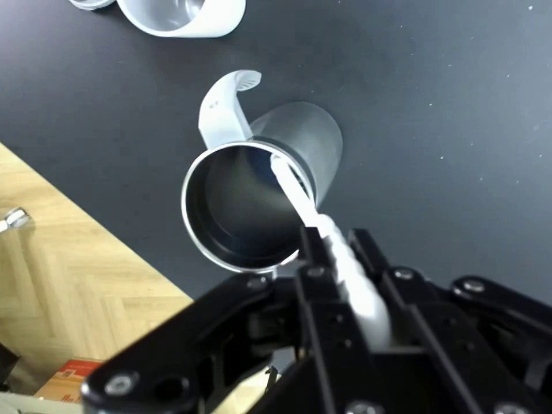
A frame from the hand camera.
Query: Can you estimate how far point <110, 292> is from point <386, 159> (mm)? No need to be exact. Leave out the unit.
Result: 1338
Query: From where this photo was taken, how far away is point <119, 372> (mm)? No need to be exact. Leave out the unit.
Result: 84
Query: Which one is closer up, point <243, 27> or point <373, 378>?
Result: point <373, 378>
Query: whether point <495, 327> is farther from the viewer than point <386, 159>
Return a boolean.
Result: false
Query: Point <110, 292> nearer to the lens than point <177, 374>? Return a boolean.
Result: false
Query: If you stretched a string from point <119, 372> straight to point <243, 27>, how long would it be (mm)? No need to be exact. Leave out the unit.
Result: 425
